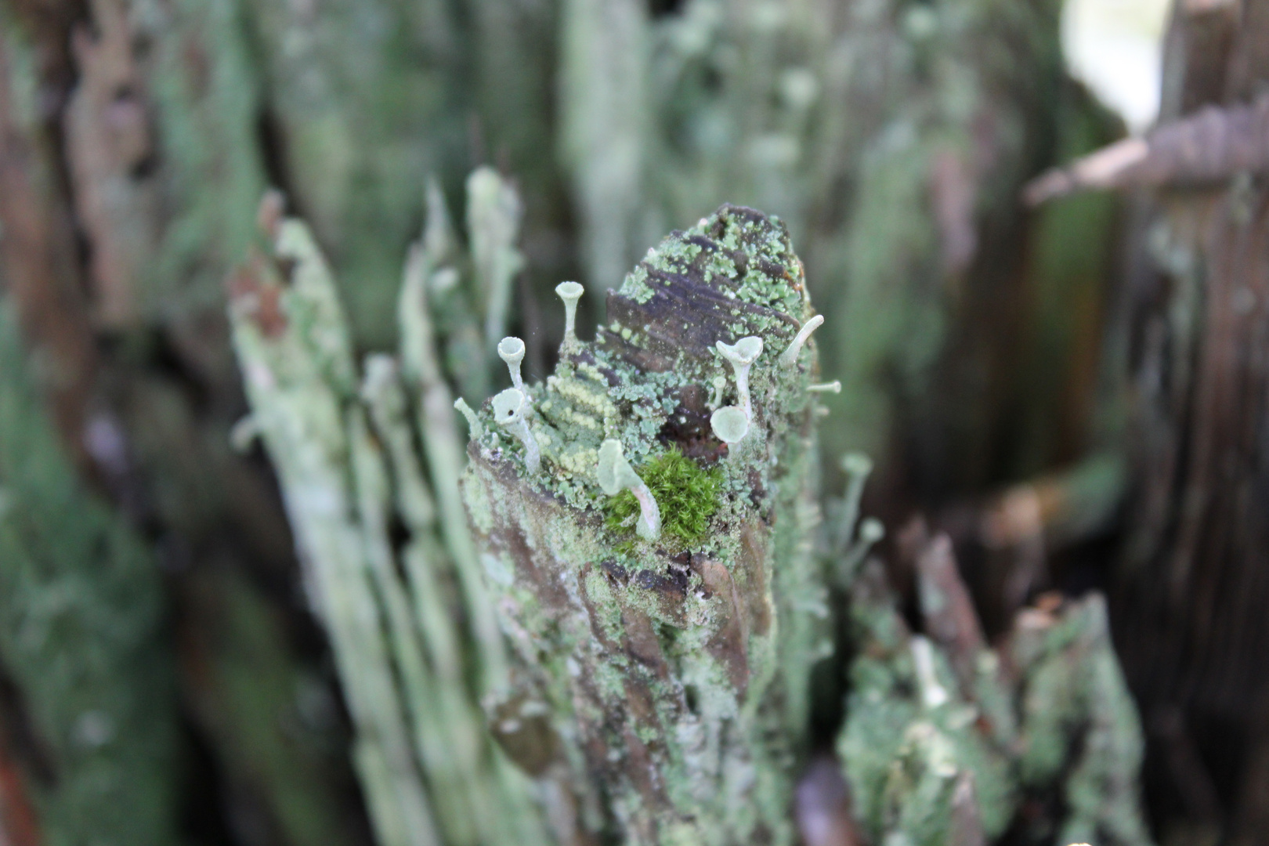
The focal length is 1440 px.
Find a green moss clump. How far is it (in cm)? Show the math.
Pixel: (671, 497)
Endpoints: (604, 515), (721, 485)
Apparent span = √((721 - 604)² + (515 - 485)²) = 121 px
Actual span ≈ 1.9 cm
Distance = focal length · actual span / apparent span = 1440 · 1.9 / 121 = 22.6 cm
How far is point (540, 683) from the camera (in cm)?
26.5
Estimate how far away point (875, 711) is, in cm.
28.6
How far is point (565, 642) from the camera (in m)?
0.25
